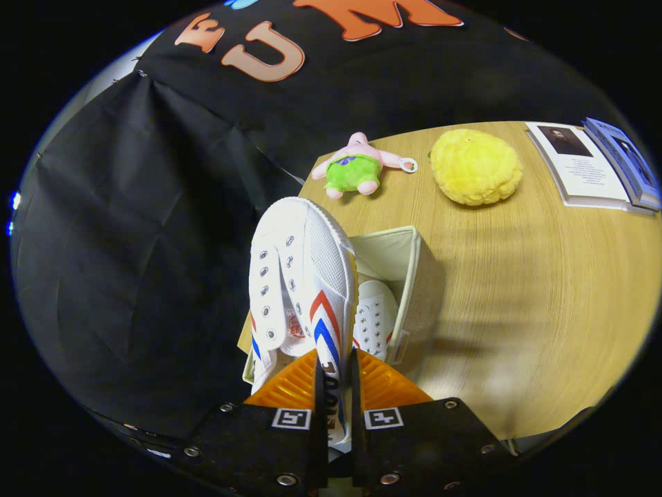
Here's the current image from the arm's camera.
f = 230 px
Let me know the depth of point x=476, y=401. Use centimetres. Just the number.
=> 19.7
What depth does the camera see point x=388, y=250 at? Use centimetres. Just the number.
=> 27.0
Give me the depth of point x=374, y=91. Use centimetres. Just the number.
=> 53.7
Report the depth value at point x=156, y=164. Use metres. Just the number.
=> 0.675
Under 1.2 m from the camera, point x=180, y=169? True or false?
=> True.
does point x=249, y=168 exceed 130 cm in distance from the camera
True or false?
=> False.
